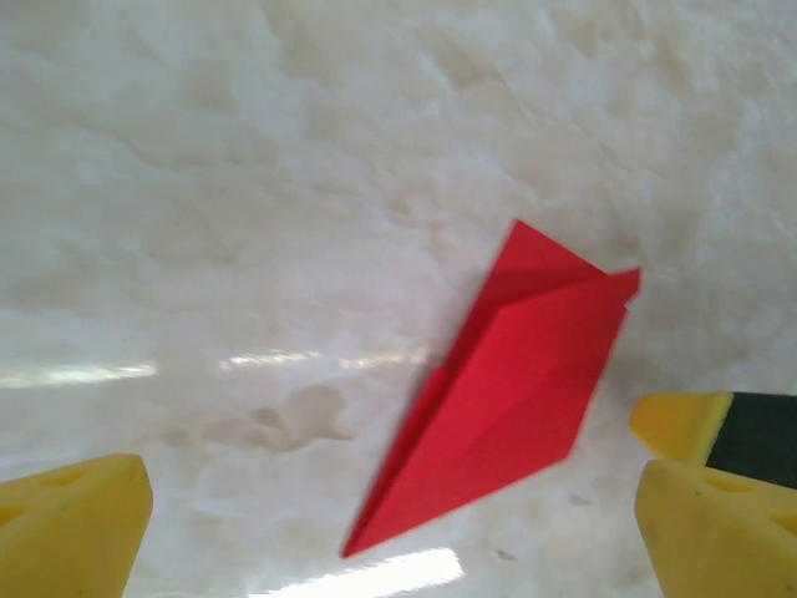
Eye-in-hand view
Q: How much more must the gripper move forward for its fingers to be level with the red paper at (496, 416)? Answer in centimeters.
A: The red paper at (496, 416) is 12.5 cm ahead.
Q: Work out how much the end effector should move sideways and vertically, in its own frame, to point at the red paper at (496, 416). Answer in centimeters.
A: Move the gripper 5.1 cm to the right and 8.6 cm down.
